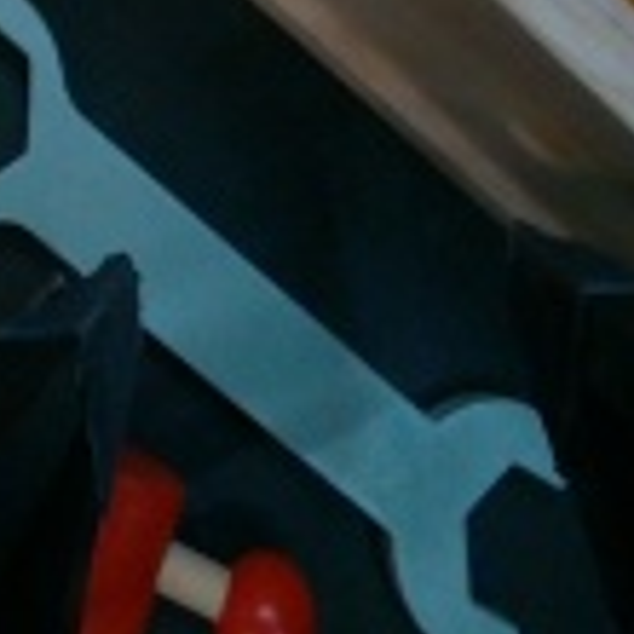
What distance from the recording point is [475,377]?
20.3 centimetres

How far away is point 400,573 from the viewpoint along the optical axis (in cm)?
19.5

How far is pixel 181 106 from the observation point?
18.5 centimetres

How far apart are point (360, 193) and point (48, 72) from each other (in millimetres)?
67

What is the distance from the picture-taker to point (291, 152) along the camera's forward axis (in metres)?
0.191

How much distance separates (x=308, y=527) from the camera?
19.6 centimetres

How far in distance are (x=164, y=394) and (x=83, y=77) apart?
51 mm

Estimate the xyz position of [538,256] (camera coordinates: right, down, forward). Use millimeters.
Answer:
(33, -7, 135)

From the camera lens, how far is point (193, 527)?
0.623 feet

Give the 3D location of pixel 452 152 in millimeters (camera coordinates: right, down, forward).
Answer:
(28, -26, 187)

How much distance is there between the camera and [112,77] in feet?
0.594

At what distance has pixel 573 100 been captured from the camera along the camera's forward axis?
13.9cm

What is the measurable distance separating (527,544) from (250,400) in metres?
0.068

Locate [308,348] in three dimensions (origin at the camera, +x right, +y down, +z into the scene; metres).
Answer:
(-0.002, 0.005, 0.190)

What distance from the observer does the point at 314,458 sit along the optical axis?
0.626 ft

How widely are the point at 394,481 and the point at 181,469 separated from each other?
0.044 m

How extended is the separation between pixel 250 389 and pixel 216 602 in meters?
0.032
